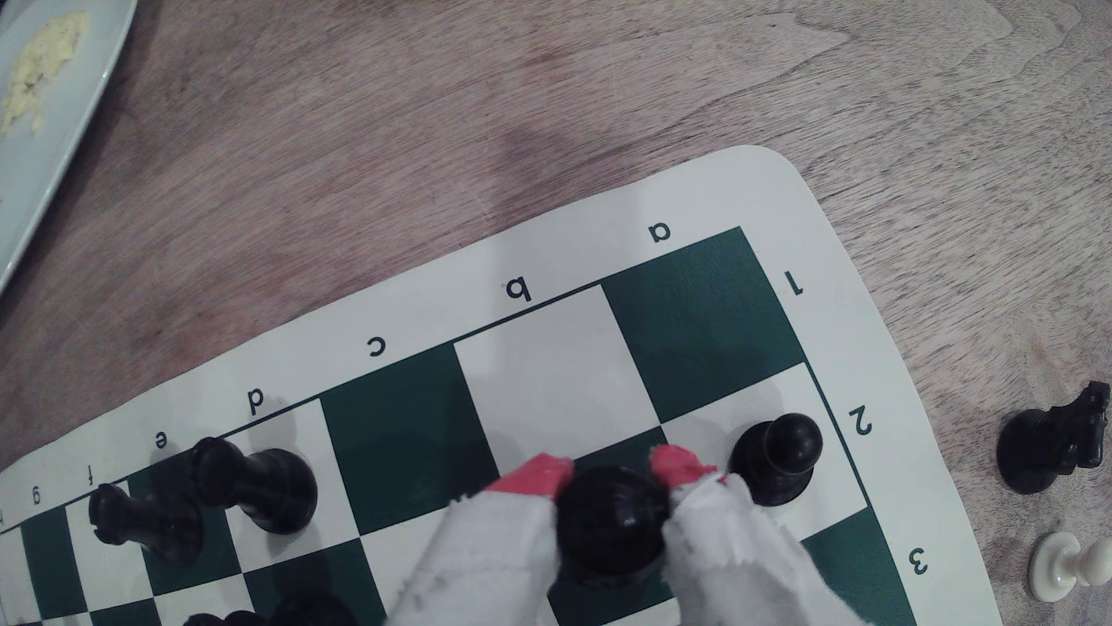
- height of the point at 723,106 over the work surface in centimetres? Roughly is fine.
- about 0 centimeters
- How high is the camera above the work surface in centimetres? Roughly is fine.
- about 16 centimeters
